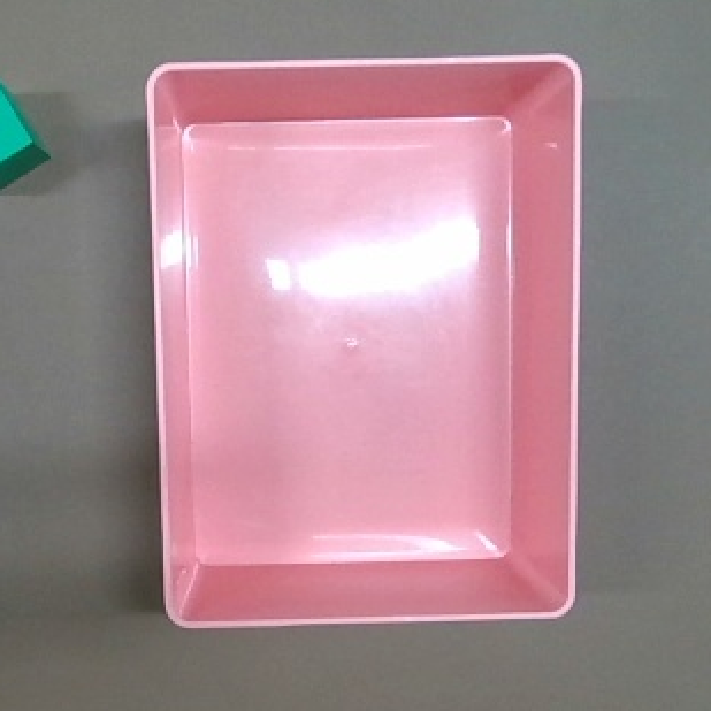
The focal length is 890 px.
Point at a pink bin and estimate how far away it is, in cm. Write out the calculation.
Position in the image: (367, 610)
Opposite edges: (362, 62), (374, 623)
Size in the image = √((374 - 362)² + (623 - 62)²) = 561 px
Real size ≈ 32.4 cm
Distance = focal length × real size / size in the image = 890 × 32.4 / 561 = 51.4 cm
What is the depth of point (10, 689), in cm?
63.4
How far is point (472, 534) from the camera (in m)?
0.62
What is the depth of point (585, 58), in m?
0.58
